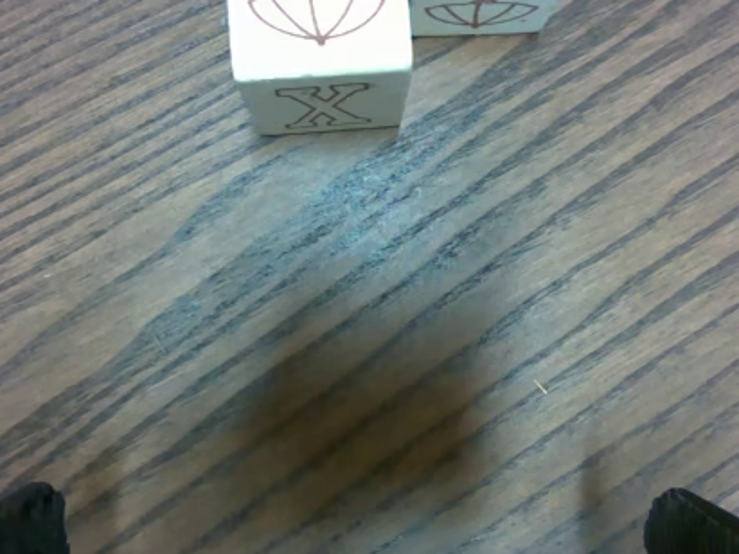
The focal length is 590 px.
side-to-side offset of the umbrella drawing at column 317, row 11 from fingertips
0.9 centimeters left
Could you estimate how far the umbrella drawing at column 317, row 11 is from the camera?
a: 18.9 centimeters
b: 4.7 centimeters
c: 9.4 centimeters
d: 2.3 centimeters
c: 9.4 centimeters
